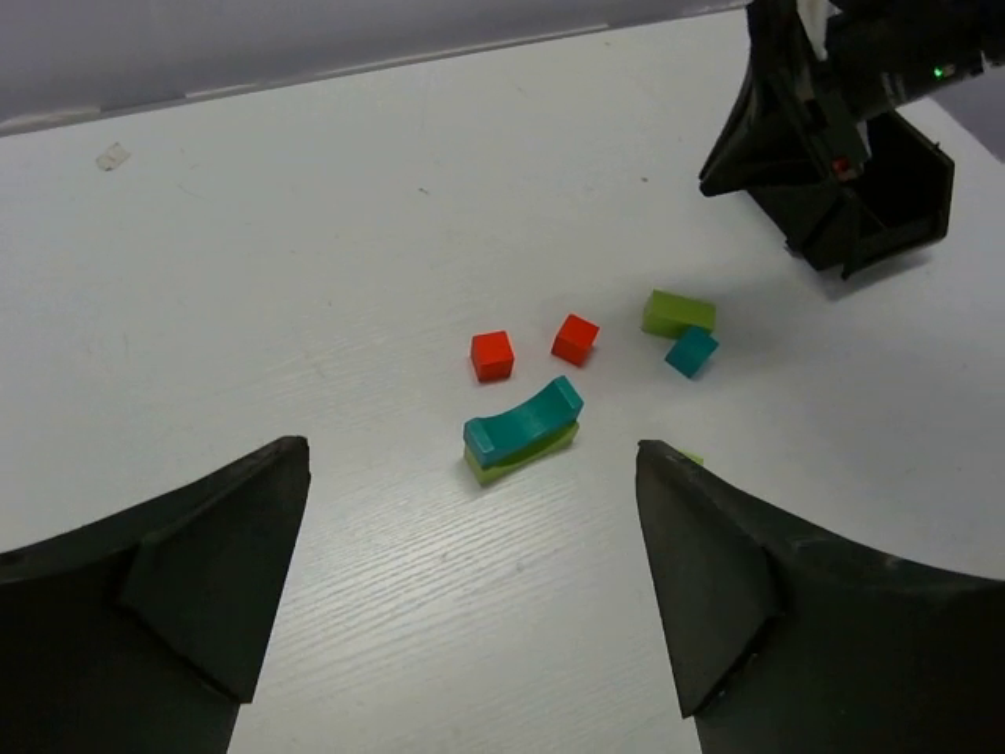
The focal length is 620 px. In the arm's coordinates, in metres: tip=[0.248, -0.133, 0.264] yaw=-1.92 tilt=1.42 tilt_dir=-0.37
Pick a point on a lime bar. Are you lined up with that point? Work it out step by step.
Lime bar: at (559, 440)
Spot straight below the gripper: (435, 626)
Gap right in the picture ~ 0.079 m
Gap up in the picture ~ 0.119 m
Picture right, in the arm's axes = (cos(yaw), sin(yaw)) = (cos(-1.92), sin(-1.92)) = (-0.342, -0.940)
Picture up, in the arm's axes = (-sin(yaw), cos(yaw)) = (0.940, -0.342)
Move = gap right * picture right + gap up * picture up = 0.079 * (-0.342, -0.940) + 0.119 * (0.940, -0.342) = (0.085, -0.115) m
New position = tip + move = (0.248, -0.133) + (0.085, -0.115) = (0.333, -0.248) m
Length of the move = sqrt(0.085**2 + (-0.115)**2) = 0.143 m
Lined up (within 0.02 m)? 0.143 >= 0.02, so no
